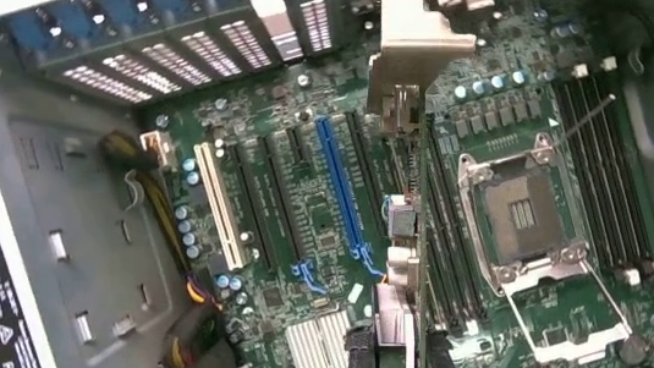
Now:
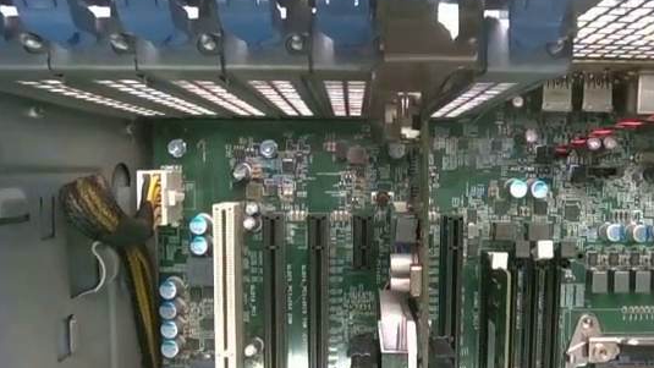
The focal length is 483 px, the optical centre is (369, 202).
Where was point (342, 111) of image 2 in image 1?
[255, 60]
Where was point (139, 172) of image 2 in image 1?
[142, 136]
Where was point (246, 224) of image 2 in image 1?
[218, 154]
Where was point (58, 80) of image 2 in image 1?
[84, 65]
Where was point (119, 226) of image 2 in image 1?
[137, 153]
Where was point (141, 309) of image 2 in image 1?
[164, 224]
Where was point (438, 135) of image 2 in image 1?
[327, 63]
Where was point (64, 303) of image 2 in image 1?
[117, 213]
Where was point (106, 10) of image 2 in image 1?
[101, 16]
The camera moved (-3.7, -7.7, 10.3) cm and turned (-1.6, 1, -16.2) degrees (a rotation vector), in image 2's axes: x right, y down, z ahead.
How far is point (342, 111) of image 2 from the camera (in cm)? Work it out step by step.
In image 1: (255, 60)
Lens distortion: small
Corrected for the turn = (255, 60) rotated by (1.6, -1, 16.2) degrees = (292, 17)
Parallax in y = 17 - 111 = -94 px
Pixels from centre = 17 - 202 = -185 px
Depth = (focal length × move down - pixels from centre × move ahead) / parallax = (483 × (-7.7) - (-185) × 10.3) / (-94) = (-3719.1 - (-1905.5)) / (-94) = -1813.6 / (-94) = 19.3 cm
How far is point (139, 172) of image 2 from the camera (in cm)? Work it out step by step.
In image 1: (142, 136)
Lens distortion: small
Corrected for the turn = (142, 136) rotated by (1.6, -1, 16.2) degrees = (160, 59)
Parallax in y = 59 - 172 = -113 px
Pixels from centre = 59 - 202 = -143 px
Depth = (focal length × move down - pixels from centre × move ahead) / parallax = (483 × (-7.7) - (-143) × 10.3) / (-113) = (-3719.1 - (-1472.9)) / (-113) = -2246.2 / (-113) = 19.9 cm
